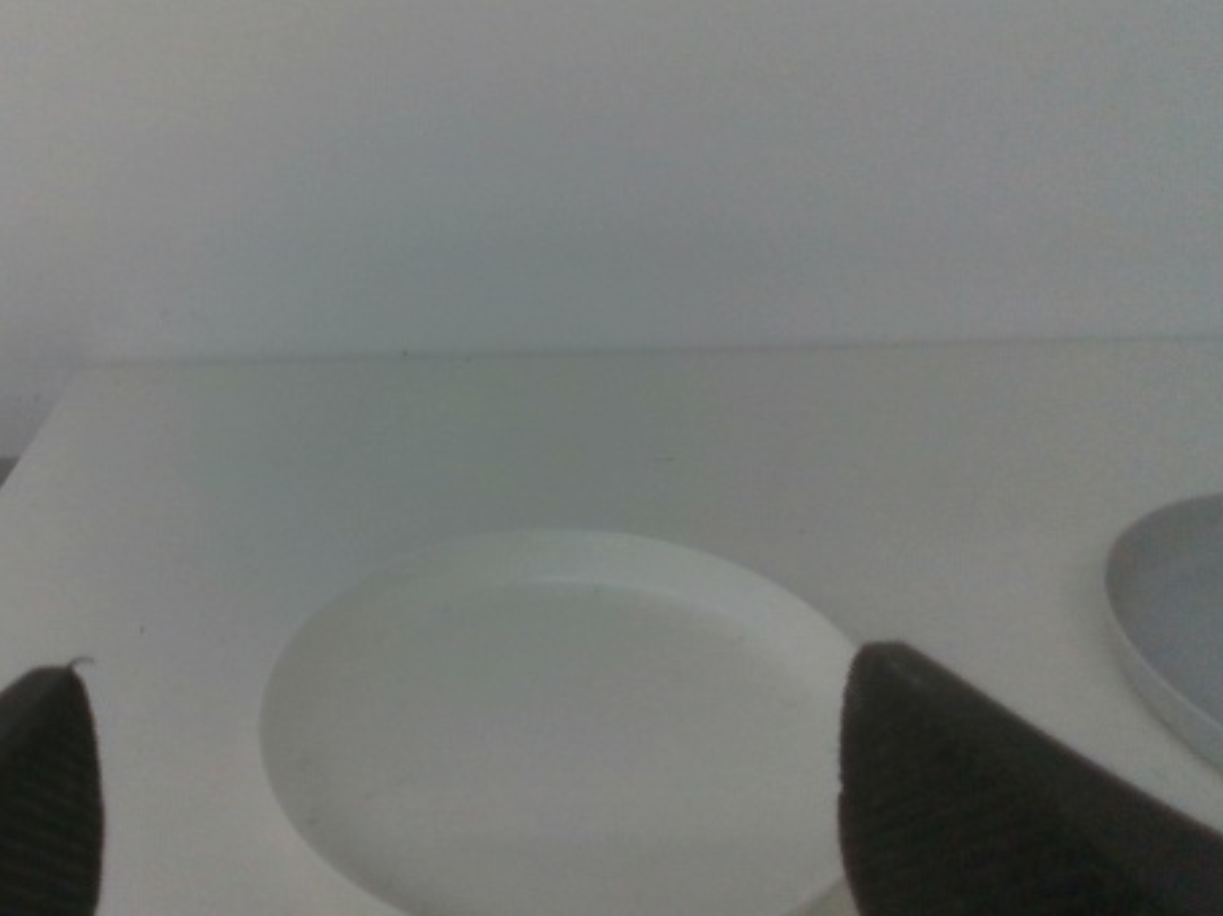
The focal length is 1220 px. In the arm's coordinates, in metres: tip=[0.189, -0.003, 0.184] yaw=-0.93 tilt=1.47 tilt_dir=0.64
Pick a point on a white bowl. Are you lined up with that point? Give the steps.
White bowl: pixel (553, 688)
Going straight down, the gripper lands: below the image
Offset right in the image ≈ 0.032 m
Offset up in the image ≈ 0.215 m
Image right, in the arm's axes = (cos(yaw), sin(yaw)) = (cos(-0.93), sin(-0.93)) = (0.598, -0.802)
Image up, in the arm's axes = (-sin(yaw), cos(yaw)) = (0.802, 0.598)
Move = offset right × image right + offset up × image up = 0.032 × (0.598, -0.802) + 0.215 × (0.802, 0.598) = (0.192, 0.103) m
Target = tip + move = (0.189, -0.003) + (0.192, 0.103) = (0.381, 0.100) m
Length of the move = √(0.192² + 0.103²) = 0.218 m
Lined up (within 0.02 m)? 0.218 ≥ 0.02, so no
